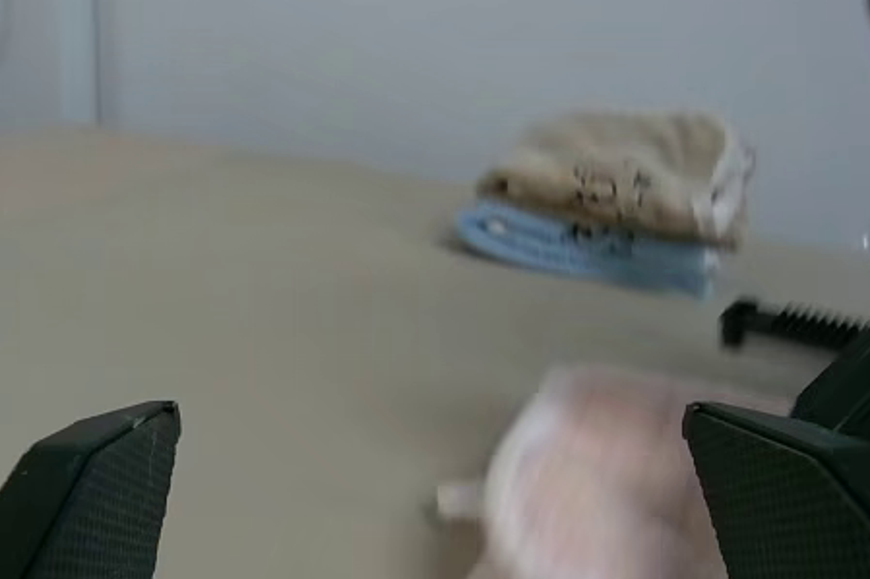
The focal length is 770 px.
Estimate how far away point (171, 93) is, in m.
0.817
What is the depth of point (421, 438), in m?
0.254
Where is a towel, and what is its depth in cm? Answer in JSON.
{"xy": [665, 177], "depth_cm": 42.7}
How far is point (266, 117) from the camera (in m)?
0.797
